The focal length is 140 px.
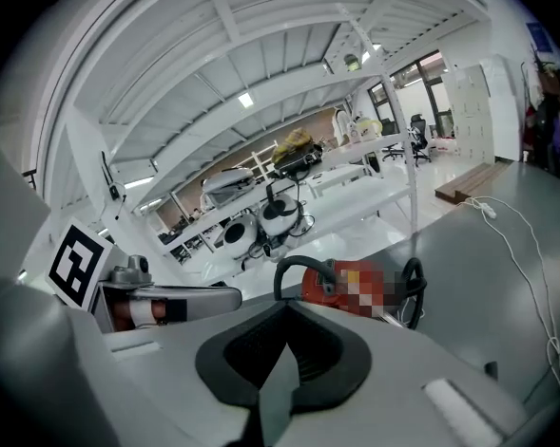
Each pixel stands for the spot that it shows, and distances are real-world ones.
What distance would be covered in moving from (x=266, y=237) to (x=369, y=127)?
3.487ft

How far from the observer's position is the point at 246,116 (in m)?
0.621

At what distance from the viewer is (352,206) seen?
36.79 inches

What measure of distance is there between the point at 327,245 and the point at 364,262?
985mm

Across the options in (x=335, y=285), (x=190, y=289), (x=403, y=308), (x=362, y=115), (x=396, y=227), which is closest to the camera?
(x=190, y=289)

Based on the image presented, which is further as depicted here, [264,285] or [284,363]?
[264,285]

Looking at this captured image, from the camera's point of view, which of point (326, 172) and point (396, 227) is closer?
point (396, 227)

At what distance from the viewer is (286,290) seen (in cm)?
103.1

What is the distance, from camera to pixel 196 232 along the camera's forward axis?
0.880 metres

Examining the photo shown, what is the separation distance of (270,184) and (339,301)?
2.106 feet

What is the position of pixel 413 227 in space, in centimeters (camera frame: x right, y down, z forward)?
(104.5, 1.8, 87.5)

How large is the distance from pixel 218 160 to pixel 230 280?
1.403 metres

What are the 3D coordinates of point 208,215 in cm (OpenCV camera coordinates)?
(-47.8, -5.4, 91.4)

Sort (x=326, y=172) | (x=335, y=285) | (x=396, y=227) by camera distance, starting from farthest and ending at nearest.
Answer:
(x=326, y=172) > (x=396, y=227) > (x=335, y=285)

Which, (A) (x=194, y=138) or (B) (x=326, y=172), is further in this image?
(B) (x=326, y=172)

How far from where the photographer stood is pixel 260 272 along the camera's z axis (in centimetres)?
154.2

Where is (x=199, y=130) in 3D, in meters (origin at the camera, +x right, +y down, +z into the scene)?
(-0.771, -0.889, 1.149)

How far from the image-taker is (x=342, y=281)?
38.2 centimetres

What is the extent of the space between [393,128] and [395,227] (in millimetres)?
4271

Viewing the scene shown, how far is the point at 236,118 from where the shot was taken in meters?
0.622

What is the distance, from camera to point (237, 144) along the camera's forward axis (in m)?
1.180

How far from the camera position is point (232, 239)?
1014 mm

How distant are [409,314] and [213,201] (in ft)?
4.586
